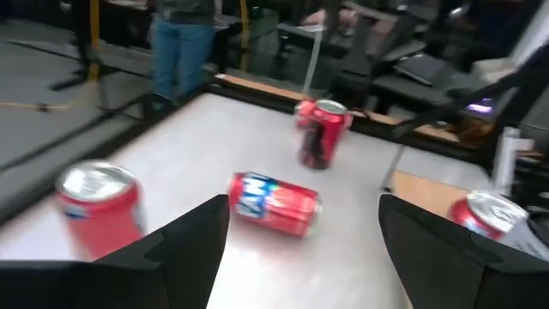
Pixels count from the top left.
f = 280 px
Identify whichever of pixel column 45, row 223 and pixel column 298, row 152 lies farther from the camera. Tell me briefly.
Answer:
Pixel column 298, row 152, I'd say.
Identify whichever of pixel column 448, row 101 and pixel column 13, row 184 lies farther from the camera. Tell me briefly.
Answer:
Pixel column 13, row 184, I'd say.
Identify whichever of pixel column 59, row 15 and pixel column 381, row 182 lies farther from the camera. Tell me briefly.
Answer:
Pixel column 59, row 15, I'd say.
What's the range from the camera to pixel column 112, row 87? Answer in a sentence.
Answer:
I'd say 99.1 in.
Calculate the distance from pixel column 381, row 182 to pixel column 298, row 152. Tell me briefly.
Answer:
About 6.8 in.
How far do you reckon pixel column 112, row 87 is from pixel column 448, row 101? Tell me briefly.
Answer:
Roughly 104.9 in in a straight line.
